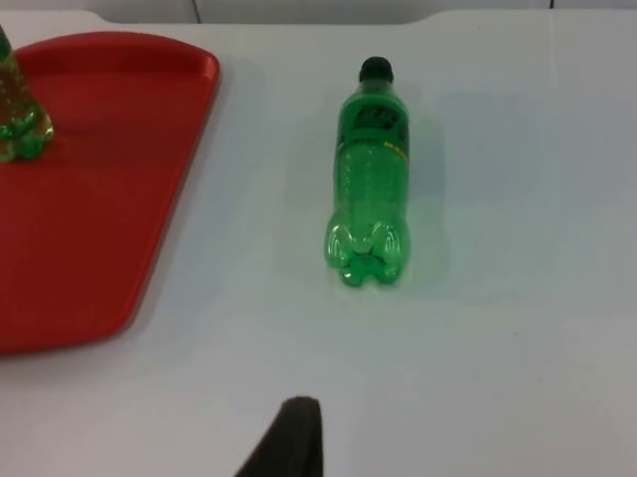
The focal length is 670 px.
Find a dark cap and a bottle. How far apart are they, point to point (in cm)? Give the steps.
Dark cap: at (376, 68), depth ~ 59.4 cm
Bottle: at (366, 243), depth ~ 45.5 cm
Gap across the image ~ 15.9 cm
Depth gap = 59.4 - 45.5 = 13.9 cm
Distance = sqrt(gap across the image**2 + depth gap**2) = sqrt(15.9**2 + 13.9**2) = 21.1 cm
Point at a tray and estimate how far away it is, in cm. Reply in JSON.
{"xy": [125, 95], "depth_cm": 67.0}
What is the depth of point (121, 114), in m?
0.650
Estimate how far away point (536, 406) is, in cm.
41.9
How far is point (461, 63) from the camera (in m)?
0.665
